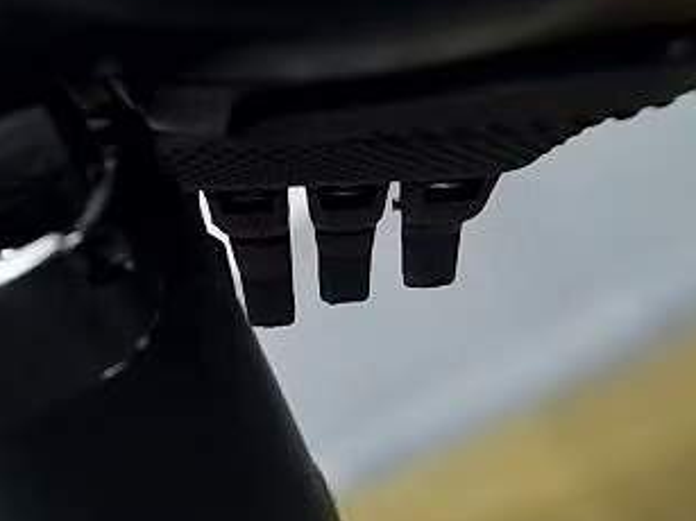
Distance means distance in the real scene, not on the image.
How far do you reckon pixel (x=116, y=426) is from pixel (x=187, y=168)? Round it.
Approx. 3 centimeters.

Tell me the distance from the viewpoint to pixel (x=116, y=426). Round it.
Approx. 5 centimeters.

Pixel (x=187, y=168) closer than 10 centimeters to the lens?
Yes.

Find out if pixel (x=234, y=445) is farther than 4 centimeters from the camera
Yes.

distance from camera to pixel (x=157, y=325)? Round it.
Approx. 6 centimeters.

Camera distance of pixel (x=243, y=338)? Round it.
Approx. 6 centimeters.

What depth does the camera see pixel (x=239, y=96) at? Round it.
Approx. 6 centimeters.

